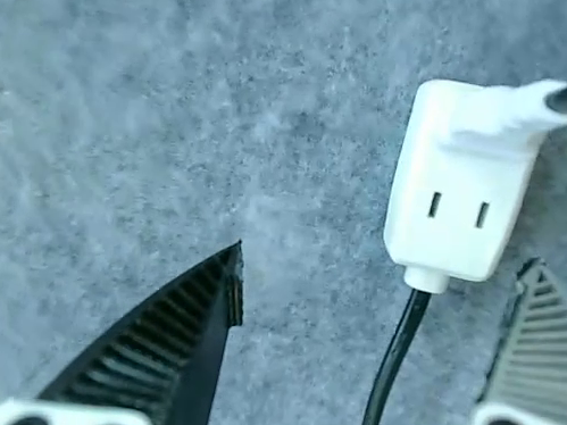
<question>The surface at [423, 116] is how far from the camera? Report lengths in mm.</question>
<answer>133 millimeters or so.</answer>
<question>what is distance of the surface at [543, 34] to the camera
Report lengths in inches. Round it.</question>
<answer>Estimated at 5 inches.</answer>
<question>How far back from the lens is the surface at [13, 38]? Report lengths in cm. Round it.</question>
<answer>16 centimeters or so.</answer>
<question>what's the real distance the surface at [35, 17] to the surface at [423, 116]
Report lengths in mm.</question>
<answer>Estimated: 119 millimeters.</answer>
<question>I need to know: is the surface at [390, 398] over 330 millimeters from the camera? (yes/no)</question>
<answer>no</answer>
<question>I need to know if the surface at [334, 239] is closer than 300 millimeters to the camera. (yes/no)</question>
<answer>yes</answer>
